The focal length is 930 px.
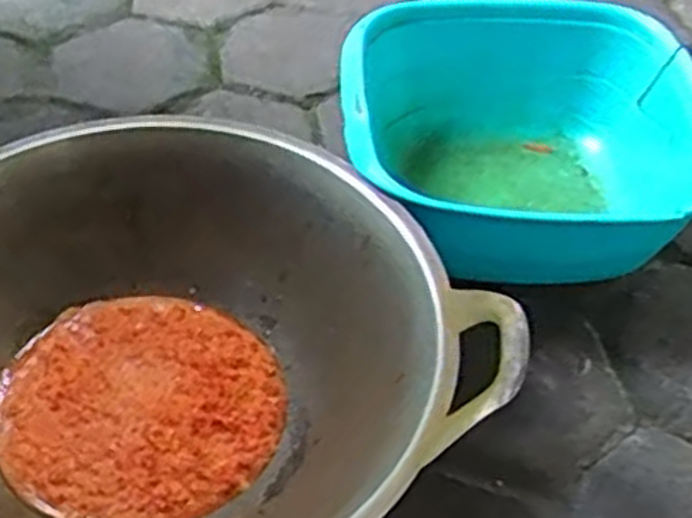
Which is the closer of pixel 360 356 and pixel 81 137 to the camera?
pixel 360 356

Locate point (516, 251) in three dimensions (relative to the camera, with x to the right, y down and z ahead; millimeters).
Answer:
(141, -6, 789)

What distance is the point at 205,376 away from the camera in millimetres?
752

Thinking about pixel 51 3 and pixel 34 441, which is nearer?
pixel 34 441

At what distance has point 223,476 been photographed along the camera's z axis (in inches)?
27.12

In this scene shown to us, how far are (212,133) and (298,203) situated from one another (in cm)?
9.9

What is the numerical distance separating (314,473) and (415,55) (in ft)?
1.600

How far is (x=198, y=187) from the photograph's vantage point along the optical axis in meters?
0.828

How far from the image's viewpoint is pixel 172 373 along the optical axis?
2.467ft

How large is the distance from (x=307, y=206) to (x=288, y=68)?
1.189 ft

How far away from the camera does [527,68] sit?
3.189ft

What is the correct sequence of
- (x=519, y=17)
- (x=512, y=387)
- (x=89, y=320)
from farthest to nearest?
(x=519, y=17) → (x=89, y=320) → (x=512, y=387)

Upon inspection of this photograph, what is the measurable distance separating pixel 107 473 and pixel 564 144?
578 mm

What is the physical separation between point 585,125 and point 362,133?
27.9cm

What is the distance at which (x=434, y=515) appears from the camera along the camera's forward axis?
2.298 feet

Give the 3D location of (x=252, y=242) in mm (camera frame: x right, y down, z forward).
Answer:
(-83, -14, 822)

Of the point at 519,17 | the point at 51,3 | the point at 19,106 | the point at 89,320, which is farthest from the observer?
the point at 51,3

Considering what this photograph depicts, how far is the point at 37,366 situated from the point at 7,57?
528 mm

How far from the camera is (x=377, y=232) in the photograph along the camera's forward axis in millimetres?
744

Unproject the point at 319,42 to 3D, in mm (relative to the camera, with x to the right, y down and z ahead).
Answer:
(-34, -264, 1144)

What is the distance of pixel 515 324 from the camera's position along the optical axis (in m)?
0.621

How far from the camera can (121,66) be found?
43.99 inches

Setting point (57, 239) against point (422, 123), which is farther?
point (422, 123)
